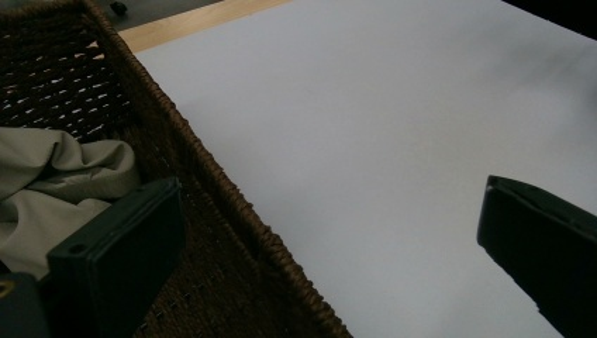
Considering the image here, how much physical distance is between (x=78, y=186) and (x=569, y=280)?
0.872 ft

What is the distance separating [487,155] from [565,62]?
25.0 centimetres

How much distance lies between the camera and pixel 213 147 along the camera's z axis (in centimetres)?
29.8

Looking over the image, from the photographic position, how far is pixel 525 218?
0.238 ft

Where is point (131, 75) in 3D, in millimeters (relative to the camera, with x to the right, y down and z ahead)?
(-106, -59, 192)

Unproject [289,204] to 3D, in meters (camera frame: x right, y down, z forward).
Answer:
(-0.008, 0.031, 0.265)

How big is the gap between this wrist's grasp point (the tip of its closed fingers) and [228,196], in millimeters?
41

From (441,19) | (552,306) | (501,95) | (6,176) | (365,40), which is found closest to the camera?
(552,306)

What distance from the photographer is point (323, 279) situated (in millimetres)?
229

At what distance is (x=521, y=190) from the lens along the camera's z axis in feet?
0.25

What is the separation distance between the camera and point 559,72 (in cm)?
41.1

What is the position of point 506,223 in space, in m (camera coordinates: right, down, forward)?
(0.053, 0.014, 0.078)

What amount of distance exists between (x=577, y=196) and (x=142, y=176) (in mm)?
403

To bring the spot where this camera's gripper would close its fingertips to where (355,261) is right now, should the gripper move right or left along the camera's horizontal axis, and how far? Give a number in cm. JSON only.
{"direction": "right", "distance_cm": 3.5}

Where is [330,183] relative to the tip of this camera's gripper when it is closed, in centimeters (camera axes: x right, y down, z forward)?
(1.9, 0.6, 16.8)

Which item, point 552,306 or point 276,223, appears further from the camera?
point 276,223

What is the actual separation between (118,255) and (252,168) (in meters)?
0.23

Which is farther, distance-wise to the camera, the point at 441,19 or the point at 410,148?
the point at 441,19

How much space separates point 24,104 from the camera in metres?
0.23

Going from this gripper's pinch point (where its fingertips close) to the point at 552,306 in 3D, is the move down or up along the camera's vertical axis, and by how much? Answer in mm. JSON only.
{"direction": "down", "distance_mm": 24}

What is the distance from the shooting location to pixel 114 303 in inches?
2.37

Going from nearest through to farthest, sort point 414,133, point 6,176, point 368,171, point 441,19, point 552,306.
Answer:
point 552,306, point 6,176, point 368,171, point 414,133, point 441,19

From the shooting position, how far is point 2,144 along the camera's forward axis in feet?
0.62

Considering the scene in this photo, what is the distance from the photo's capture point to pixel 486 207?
8.3cm

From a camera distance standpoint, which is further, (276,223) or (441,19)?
(441,19)

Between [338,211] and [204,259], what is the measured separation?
115 mm
